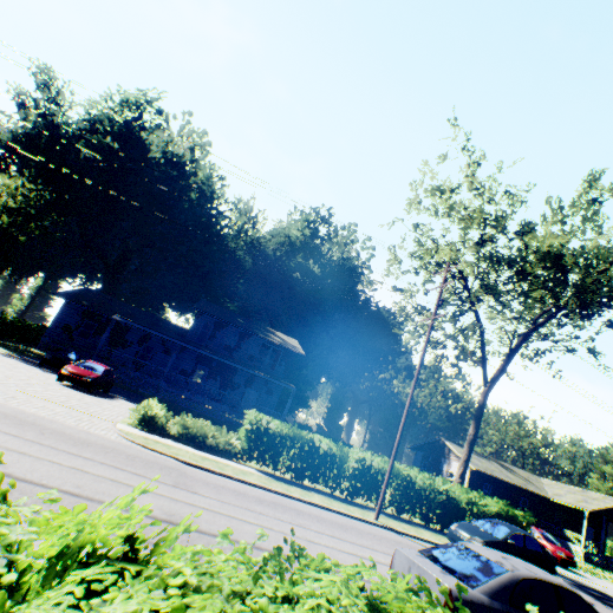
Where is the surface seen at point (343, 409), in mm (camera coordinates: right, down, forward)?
(7917, 21386, 78278)

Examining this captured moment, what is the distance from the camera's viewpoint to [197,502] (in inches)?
361

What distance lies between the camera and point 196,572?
1.46 metres

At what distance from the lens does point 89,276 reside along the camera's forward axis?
198 feet

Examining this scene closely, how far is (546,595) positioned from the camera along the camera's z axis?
563 cm

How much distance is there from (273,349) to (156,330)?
43.6 ft

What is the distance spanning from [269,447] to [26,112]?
166ft

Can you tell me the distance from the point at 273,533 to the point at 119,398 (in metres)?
20.2

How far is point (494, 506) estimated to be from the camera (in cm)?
2002

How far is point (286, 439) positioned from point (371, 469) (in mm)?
4603

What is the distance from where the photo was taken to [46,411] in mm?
13030

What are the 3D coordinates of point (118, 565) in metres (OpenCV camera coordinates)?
(-0.72, 1.00, 1.52)

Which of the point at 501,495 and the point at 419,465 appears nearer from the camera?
the point at 501,495

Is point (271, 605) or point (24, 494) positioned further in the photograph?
point (24, 494)

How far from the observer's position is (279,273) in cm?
6080

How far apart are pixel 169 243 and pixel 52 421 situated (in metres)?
42.1

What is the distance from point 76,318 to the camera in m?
33.5

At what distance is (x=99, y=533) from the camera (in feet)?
5.80

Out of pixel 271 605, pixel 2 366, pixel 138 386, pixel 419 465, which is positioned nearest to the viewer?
pixel 271 605

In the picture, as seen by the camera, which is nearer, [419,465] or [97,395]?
[97,395]

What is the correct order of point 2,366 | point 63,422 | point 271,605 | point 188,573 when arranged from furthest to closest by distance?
point 2,366 > point 63,422 > point 271,605 > point 188,573

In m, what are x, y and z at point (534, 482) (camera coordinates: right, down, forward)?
(26.17, 20.13, 41.35)

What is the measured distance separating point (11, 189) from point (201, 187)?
83.2ft
